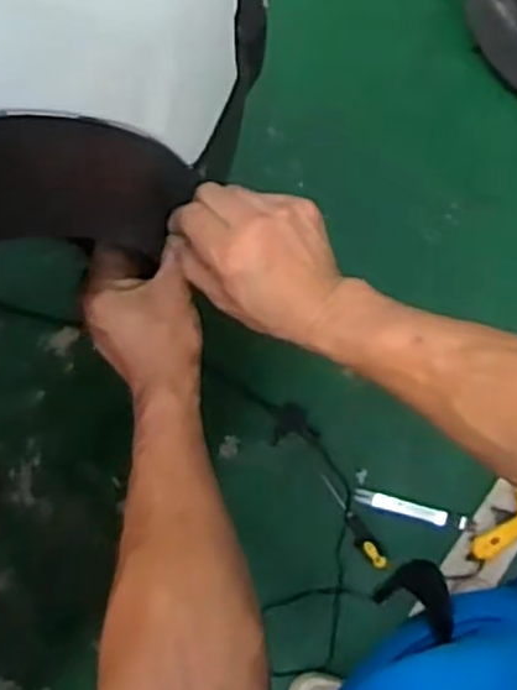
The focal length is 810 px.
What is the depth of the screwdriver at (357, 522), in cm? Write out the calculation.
Opposite edges: (322, 474), (381, 569)
Physical size parallel to the image plane: about 21.7 cm
Size in the image = sqrt((381 - 322)^2 + (569 - 474)^2) = 112 px
Distance = focal length * physical size / size in the image = 810 * 21.7 / 112 = 156.9 cm
